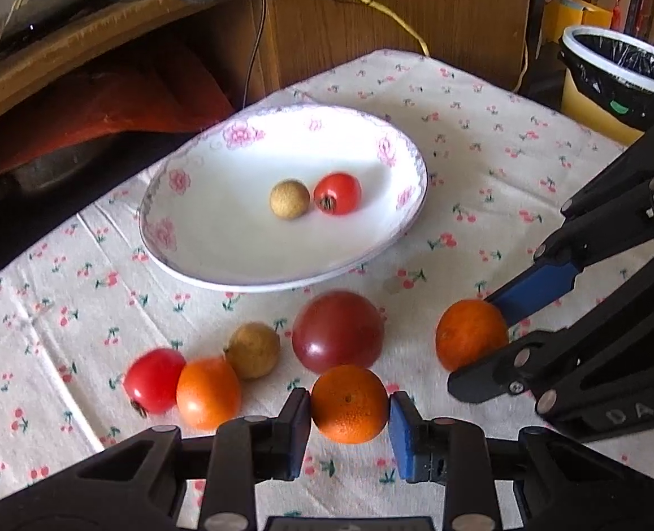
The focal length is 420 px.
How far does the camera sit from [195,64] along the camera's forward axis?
0.47 metres

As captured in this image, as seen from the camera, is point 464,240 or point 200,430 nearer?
point 200,430

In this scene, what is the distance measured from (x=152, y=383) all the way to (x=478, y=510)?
0.511ft

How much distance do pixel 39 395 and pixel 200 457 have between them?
0.17 meters

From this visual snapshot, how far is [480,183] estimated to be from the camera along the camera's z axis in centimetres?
28.0

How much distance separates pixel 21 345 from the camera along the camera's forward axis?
21.6cm

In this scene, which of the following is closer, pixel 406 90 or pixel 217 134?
pixel 217 134

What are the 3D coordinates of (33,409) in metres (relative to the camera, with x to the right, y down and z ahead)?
(-0.170, 0.077, 0.187)

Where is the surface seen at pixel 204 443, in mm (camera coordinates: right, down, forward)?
(-31, 44, 95)

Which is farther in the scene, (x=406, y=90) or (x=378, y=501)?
(x=406, y=90)

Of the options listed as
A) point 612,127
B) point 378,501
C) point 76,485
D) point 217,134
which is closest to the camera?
point 76,485

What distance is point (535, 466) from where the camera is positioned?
0.07 meters

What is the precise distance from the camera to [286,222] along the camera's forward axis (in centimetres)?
26.1

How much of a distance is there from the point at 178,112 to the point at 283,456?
1.343ft

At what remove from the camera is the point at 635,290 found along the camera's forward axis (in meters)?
0.09

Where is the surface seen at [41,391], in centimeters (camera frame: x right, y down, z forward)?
(-16.7, 6.9, 19.5)

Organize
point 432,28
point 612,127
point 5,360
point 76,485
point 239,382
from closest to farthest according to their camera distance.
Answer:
point 76,485 < point 239,382 < point 5,360 < point 432,28 < point 612,127

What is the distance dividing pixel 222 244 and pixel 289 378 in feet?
0.32

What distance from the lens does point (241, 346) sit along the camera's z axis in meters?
0.19

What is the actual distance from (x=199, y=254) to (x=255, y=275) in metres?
0.04

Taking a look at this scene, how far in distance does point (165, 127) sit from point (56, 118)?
11.5 cm

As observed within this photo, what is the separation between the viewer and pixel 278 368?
20.0cm

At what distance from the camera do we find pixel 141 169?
15.04 inches
